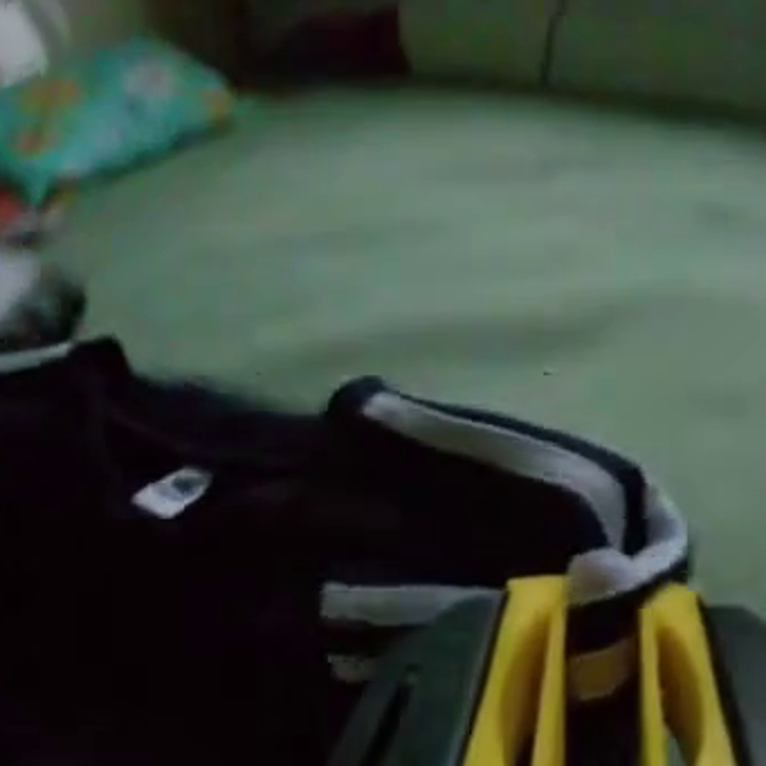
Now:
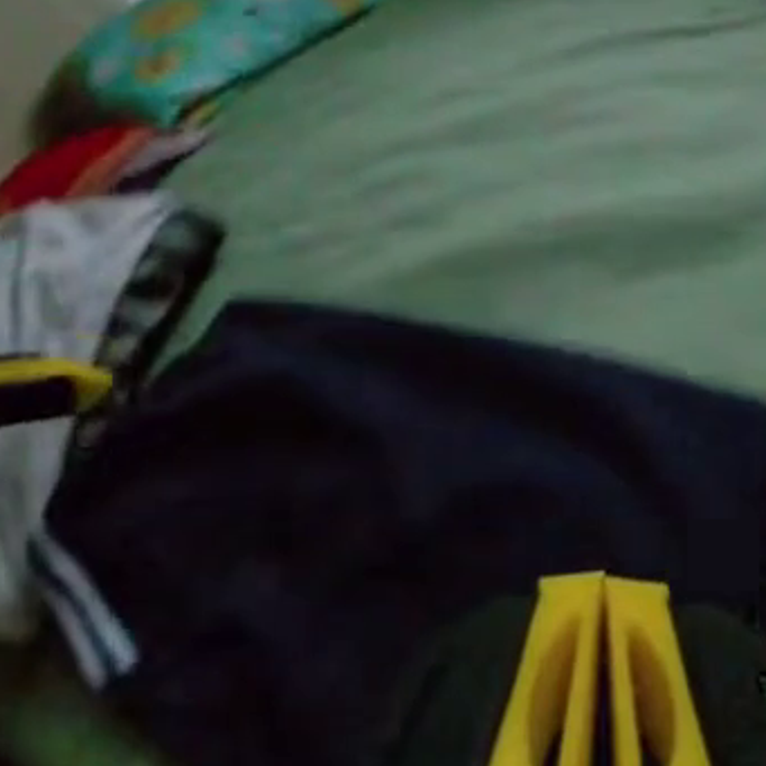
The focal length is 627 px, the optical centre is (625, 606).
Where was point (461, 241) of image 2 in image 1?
[323, 331]
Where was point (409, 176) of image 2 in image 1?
[273, 272]
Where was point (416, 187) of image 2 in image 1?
[279, 282]
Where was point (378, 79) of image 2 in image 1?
[244, 184]
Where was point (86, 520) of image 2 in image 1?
out of view
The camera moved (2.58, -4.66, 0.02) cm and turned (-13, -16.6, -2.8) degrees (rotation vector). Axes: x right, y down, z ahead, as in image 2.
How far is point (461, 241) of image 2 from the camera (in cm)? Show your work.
In image 1: (323, 331)
Lens distortion: too large to triangulate
Depth by eye ~ 43.3 cm
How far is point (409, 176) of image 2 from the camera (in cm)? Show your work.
In image 1: (273, 272)
Lens distortion: too large to triangulate
Depth by eye ~ 49.1 cm
